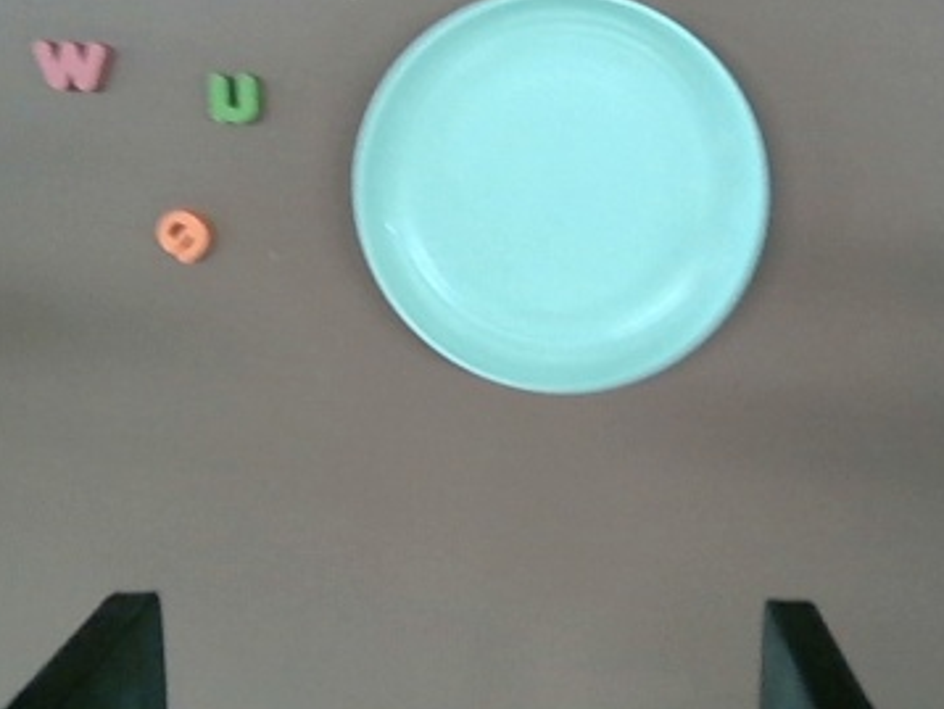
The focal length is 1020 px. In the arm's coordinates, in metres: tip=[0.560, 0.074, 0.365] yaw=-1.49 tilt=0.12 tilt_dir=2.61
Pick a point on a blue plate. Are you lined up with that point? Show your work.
Blue plate: pixel (560, 175)
Going straight down, the gripper lands at: (560, 216)
Gap right in the picture ≈ 0.000 m
Gap up in the picture ≈ 0.021 m
Picture right, in the arm's axes = (cos(yaw), sin(yaw)) = (cos(-1.49), sin(-1.49)) = (0.081, -0.997)
Picture up, in the arm's axes = (-sin(yaw), cos(yaw)) = (0.997, 0.081)
Move = gap right * picture right + gap up * picture up = 0.000 * (0.081, -0.997) + 0.021 * (0.997, 0.081) = (0.021, 0.002) m
Target = tip + move = (0.560, 0.074) + (0.021, 0.002) = (0.581, 0.076) m
Distance to move = sqrt(0.021^2 + 0.002^2) = 0.021 m
Lined up (within 0.02 m)? 0.021 >= 0.02, so no
